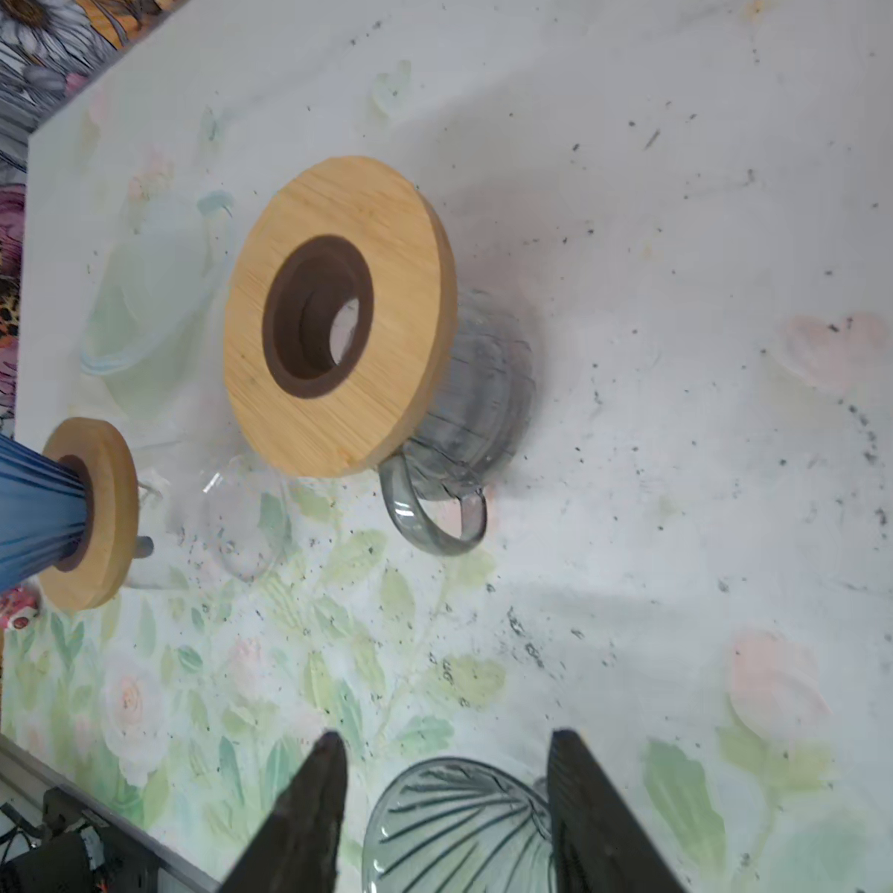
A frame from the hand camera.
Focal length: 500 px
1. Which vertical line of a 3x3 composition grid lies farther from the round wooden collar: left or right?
Right
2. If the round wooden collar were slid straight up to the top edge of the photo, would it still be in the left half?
Yes
